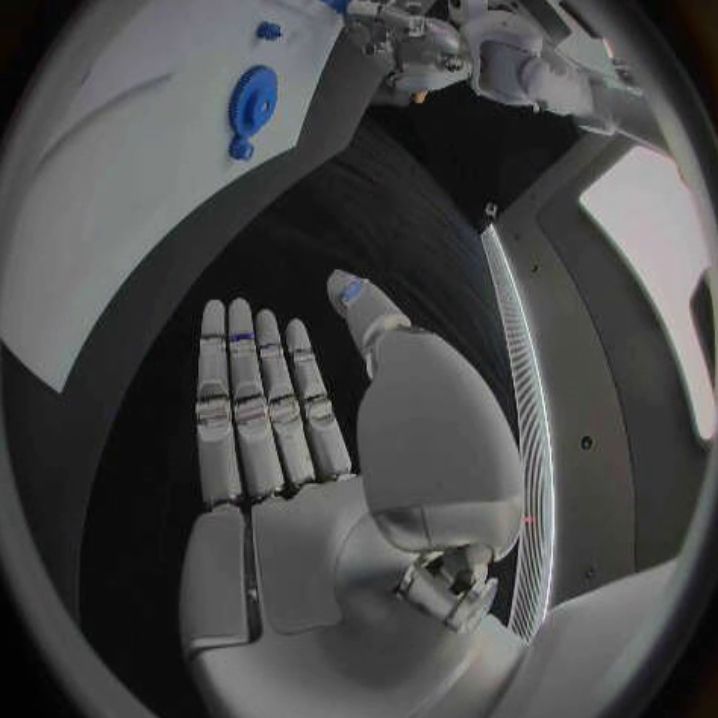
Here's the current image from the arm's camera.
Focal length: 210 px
Please tell me the depth of the point at 514,261 as seen from the camera.
a) 171.8 cm
b) 257.5 cm
a
The point at 418,261 or the point at 483,243: which one is nearer the camera?
a) the point at 418,261
b) the point at 483,243
a
Tell which is farther away: the point at 355,173 or the point at 521,285.
a) the point at 521,285
b) the point at 355,173
a
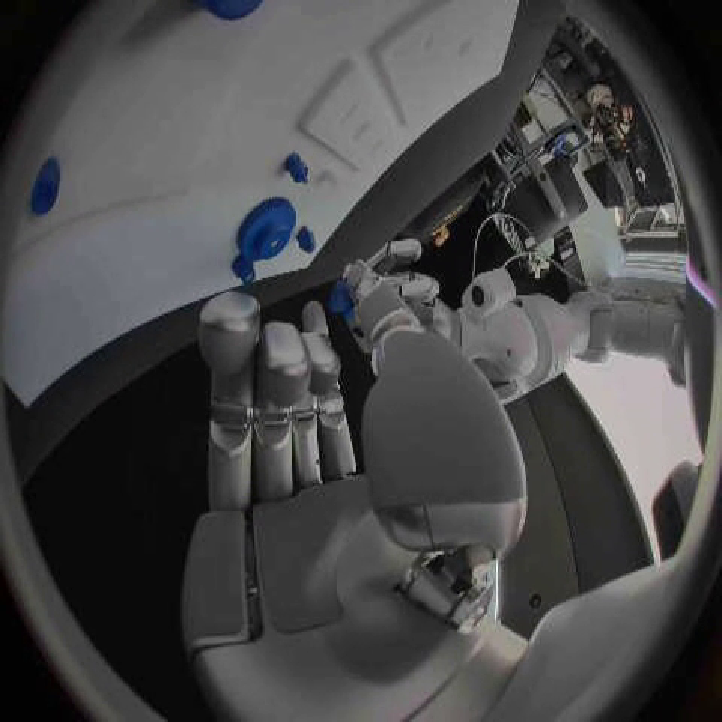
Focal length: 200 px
Please tell me the depth of the point at 363,205 as seen from the camera.
a) 18.9 cm
b) 29.2 cm
b
The point at 230,260 or the point at 244,170: which one is nearer the camera?
a) the point at 244,170
b) the point at 230,260
a
Tell which is farther away: the point at 343,236 or the point at 340,254.
a) the point at 343,236
b) the point at 340,254
b
